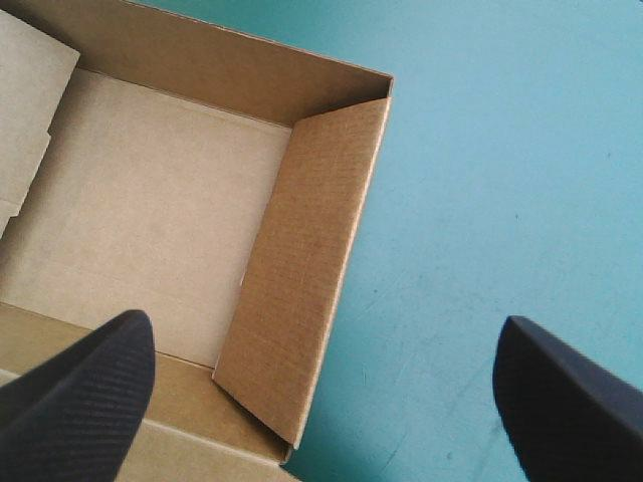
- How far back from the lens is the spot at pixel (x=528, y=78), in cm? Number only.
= 38.7
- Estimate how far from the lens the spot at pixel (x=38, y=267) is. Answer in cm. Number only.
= 34.4
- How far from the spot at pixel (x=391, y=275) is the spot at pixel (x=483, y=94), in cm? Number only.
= 15.8
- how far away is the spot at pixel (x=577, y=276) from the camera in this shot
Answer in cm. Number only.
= 35.6
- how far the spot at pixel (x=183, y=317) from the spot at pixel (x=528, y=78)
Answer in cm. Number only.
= 31.4
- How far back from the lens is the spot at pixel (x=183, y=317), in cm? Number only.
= 34.4
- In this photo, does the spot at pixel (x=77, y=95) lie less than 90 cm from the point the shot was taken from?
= Yes.
